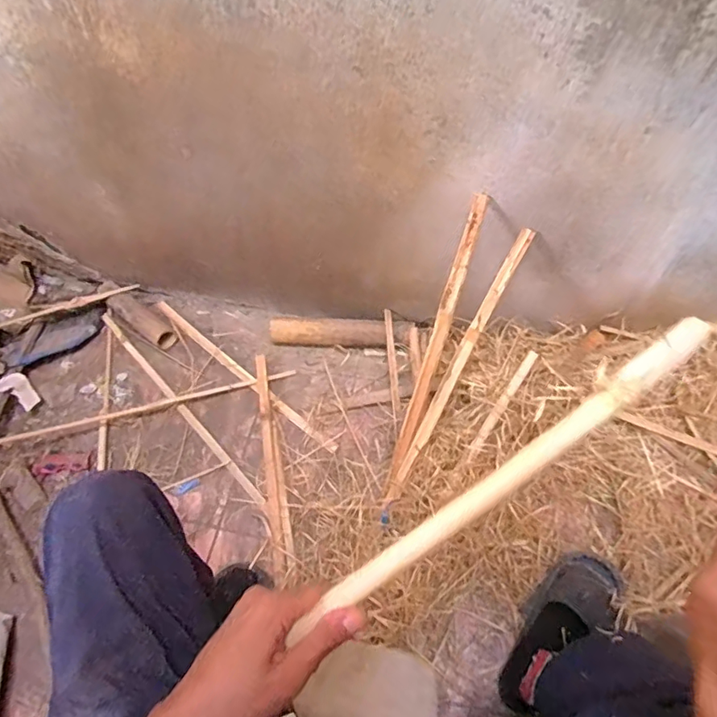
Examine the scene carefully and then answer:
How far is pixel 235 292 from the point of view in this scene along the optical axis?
129.7 cm

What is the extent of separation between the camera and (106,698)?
512 millimetres

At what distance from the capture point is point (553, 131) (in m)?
0.775

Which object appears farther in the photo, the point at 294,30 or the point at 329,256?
the point at 329,256

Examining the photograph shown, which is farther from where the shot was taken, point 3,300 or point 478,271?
point 3,300

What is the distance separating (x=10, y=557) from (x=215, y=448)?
1.462 feet

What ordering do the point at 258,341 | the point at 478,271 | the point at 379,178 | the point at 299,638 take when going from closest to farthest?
the point at 299,638 → the point at 379,178 → the point at 478,271 → the point at 258,341

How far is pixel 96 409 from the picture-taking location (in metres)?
1.171

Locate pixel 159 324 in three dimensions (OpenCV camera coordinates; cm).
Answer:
(-49.9, -8.6, 128.2)

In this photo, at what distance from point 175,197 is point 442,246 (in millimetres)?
547

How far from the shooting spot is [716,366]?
1000 mm

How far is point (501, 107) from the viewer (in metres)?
0.756

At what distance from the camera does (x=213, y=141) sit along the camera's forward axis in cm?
90.8

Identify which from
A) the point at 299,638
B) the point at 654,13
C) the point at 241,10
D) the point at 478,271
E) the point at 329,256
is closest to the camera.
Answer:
the point at 299,638

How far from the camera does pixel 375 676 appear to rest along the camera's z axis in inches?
29.26

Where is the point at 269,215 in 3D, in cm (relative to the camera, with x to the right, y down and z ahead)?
(-18.0, -28.9, 103.5)

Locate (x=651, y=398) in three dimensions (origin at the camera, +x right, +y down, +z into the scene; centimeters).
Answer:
(59.0, 8.1, 103.2)

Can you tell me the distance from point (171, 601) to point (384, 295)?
0.797 meters

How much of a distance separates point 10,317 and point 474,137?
1145 millimetres

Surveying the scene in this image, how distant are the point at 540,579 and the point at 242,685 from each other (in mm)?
752

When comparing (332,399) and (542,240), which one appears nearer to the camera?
(542,240)

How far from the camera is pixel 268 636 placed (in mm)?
357

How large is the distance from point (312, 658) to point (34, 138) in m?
1.062
